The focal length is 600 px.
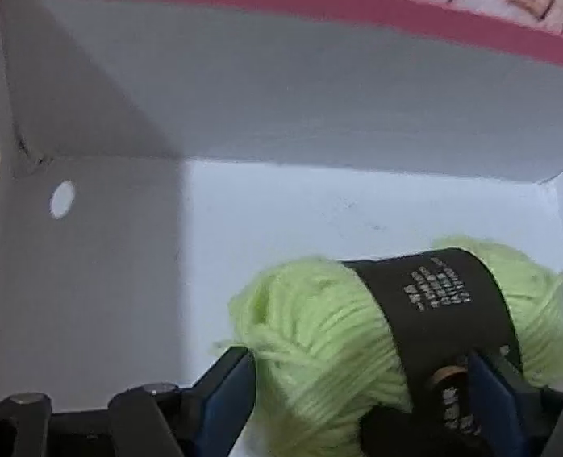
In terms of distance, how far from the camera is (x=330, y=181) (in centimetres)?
27.9

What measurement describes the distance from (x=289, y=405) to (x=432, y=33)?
5.34 inches

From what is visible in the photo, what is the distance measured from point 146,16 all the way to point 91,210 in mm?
92

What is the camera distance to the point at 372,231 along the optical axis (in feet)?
0.90

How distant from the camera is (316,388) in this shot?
5.48 inches

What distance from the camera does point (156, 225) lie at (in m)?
0.25

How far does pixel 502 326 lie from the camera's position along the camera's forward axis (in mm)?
154

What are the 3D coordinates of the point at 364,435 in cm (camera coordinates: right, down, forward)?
(1.9, 5.1, 14.1)

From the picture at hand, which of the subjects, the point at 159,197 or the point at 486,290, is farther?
the point at 159,197

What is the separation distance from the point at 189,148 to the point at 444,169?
0.415ft

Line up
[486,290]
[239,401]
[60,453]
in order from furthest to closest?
[486,290]
[239,401]
[60,453]

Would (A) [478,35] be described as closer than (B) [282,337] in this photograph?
No

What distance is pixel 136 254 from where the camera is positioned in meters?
0.24

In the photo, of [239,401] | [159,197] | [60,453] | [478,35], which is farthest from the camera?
[159,197]

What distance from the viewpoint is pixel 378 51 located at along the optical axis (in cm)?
20.7

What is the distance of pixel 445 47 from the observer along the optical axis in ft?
0.68

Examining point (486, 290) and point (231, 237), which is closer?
point (486, 290)

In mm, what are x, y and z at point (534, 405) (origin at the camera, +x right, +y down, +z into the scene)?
(47, 34, 103)

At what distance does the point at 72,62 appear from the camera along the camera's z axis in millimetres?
196

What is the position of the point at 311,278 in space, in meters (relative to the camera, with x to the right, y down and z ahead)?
(0.007, 0.012, 0.149)

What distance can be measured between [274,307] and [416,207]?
0.16 metres

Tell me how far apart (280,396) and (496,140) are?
183mm

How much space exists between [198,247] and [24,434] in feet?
0.54
